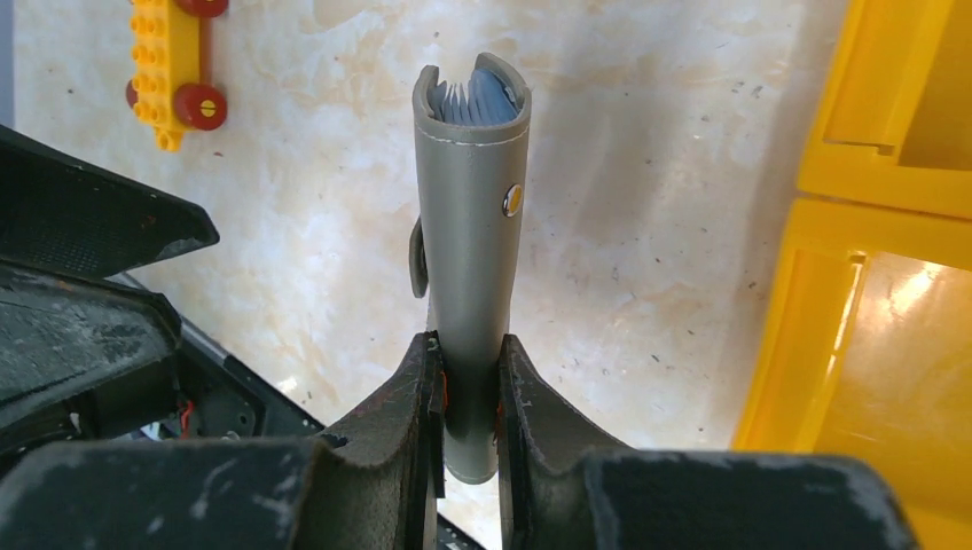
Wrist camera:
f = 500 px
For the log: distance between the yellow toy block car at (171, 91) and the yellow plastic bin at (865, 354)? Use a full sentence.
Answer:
Measured in 3D, the distance from the yellow toy block car at (171, 91) to the yellow plastic bin at (865, 354) is 37.0 cm.
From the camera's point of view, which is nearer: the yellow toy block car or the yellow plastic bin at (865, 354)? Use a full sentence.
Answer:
Comparing the yellow toy block car with the yellow plastic bin at (865, 354), the nearer to the camera is the yellow plastic bin.
